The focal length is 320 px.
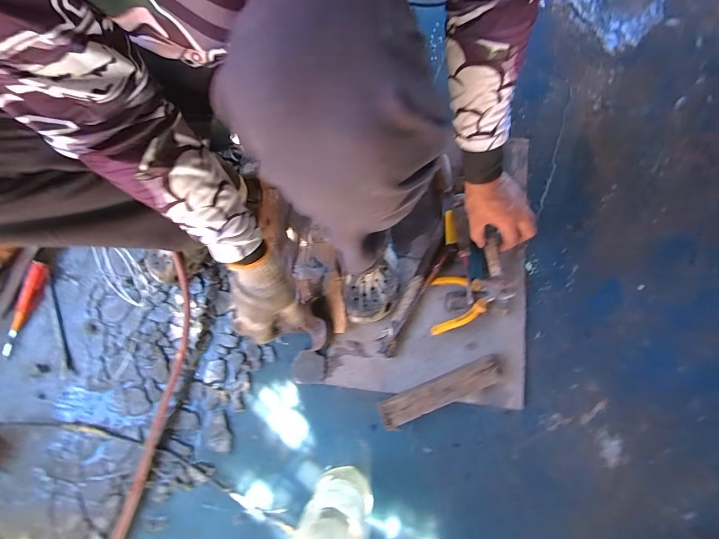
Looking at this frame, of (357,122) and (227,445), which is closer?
(357,122)

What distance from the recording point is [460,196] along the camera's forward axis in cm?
59.0

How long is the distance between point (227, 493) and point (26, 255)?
0.623m

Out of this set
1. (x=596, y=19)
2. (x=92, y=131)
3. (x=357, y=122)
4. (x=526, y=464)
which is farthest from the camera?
(x=596, y=19)

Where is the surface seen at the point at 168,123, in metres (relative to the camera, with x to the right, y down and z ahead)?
(-0.185, -0.141, 0.312)

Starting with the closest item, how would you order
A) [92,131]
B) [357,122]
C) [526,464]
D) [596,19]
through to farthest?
1. [357,122]
2. [92,131]
3. [526,464]
4. [596,19]

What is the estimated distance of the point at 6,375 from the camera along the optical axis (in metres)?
0.637

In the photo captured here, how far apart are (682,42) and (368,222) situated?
1.046 m

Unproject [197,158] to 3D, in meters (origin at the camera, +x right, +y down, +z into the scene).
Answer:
(-0.173, -0.119, 0.346)

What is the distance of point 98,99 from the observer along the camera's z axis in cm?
24.8

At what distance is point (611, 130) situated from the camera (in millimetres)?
716

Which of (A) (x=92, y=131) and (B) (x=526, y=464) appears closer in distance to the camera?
(A) (x=92, y=131)

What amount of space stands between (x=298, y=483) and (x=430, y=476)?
0.238 meters

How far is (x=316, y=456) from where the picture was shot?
59.3 cm

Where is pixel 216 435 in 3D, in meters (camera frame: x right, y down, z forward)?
(-0.263, 0.306, 0.597)

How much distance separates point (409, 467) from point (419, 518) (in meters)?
0.082

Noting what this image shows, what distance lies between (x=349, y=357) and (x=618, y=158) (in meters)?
0.700

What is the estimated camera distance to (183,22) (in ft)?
0.817

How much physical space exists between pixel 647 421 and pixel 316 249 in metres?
0.693

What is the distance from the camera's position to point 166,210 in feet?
1.153

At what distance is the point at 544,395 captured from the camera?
596mm

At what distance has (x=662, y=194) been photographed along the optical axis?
662mm

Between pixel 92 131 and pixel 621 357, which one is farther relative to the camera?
pixel 621 357
